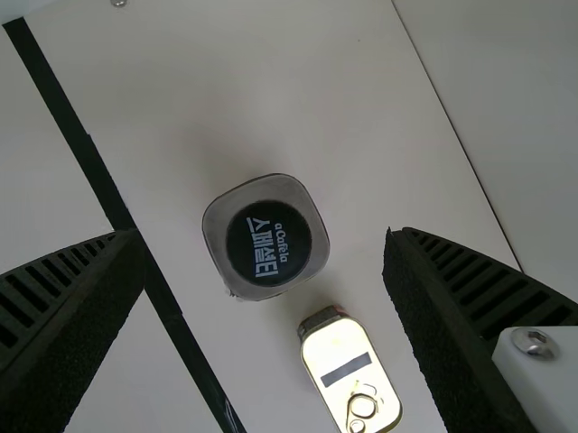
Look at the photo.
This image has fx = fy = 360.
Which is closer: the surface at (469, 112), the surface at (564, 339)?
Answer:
the surface at (564, 339)
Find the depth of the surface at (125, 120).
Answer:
roughly 31.0 cm
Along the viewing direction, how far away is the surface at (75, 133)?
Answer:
roughly 30.6 cm
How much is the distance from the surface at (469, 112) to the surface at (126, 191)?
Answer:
roughly 30.7 cm
